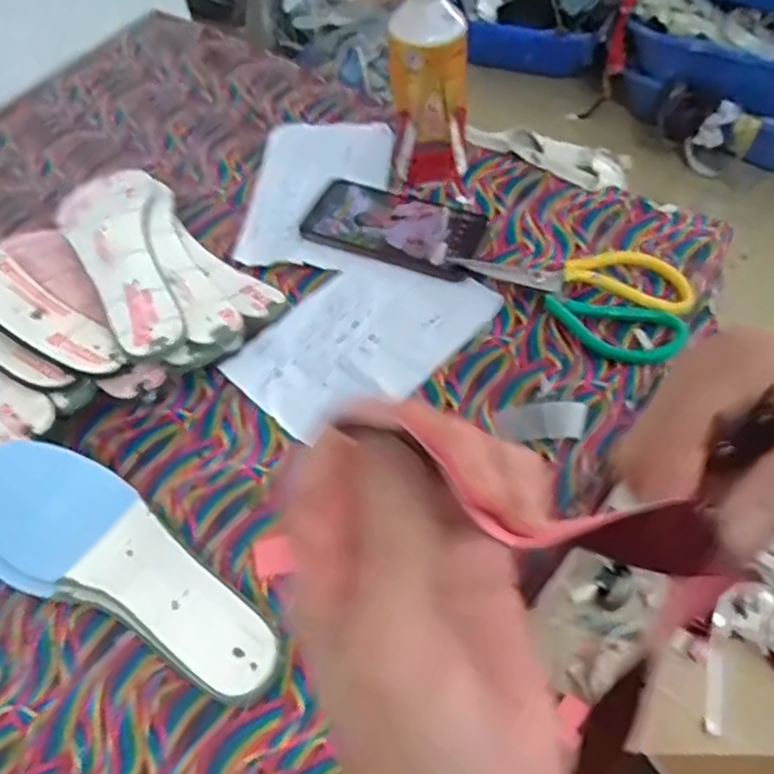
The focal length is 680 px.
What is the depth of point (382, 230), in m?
0.60
